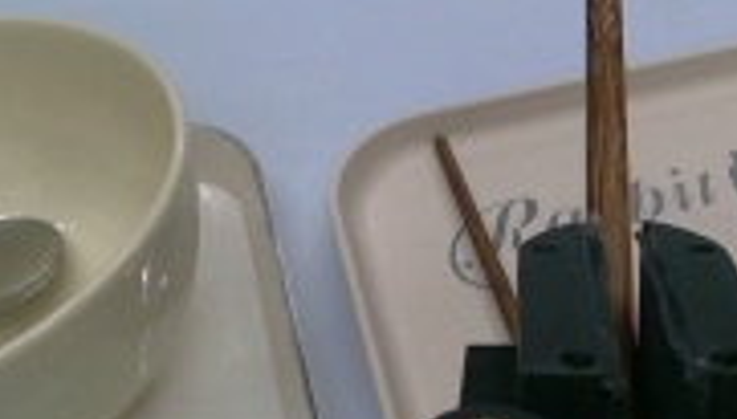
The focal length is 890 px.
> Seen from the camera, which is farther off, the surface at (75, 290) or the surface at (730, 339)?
The surface at (75, 290).
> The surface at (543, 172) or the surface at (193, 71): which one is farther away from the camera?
The surface at (193, 71).
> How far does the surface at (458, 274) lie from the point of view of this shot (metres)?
Approximately 0.249 m.
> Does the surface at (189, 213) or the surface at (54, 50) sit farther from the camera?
The surface at (54, 50).
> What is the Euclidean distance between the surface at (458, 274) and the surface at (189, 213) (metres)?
Approximately 0.080 m.
